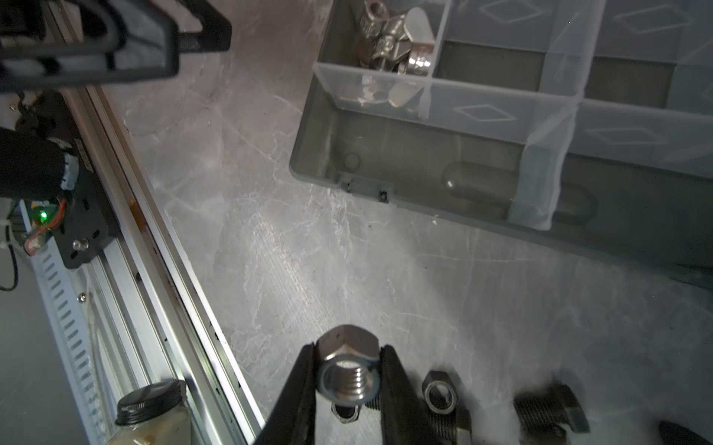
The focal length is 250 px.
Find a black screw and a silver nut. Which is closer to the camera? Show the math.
Black screw: pixel (550, 408), depth ≈ 15.0 cm
Silver nut: pixel (436, 386), depth ≈ 17.3 cm
Compare the depths: 15.0 < 17.3
Answer: black screw
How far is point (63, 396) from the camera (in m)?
0.257
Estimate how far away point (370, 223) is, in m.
0.199
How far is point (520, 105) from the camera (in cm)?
13.4
